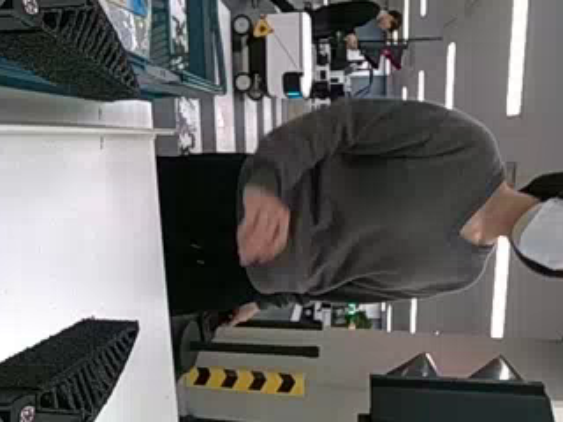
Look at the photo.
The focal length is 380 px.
Which one is more in the foreground, pixel column 437, row 324 or pixel column 289, row 190?
Answer:
pixel column 289, row 190
What is the distance between the camera and pixel column 537, row 55? Measure in inches. A rough figure will do.
Answer:
129
Distance of pixel column 122, row 116 from the lens? Measure in inches. A rough figure will do.
Answer:
22
What's the camera's distance to pixel column 185, row 310? Measure in inches. A rough figure will do.
Answer:
37
Between pixel column 148, row 298 and pixel column 444, row 392, which is nearer the lens?
Answer:
pixel column 148, row 298
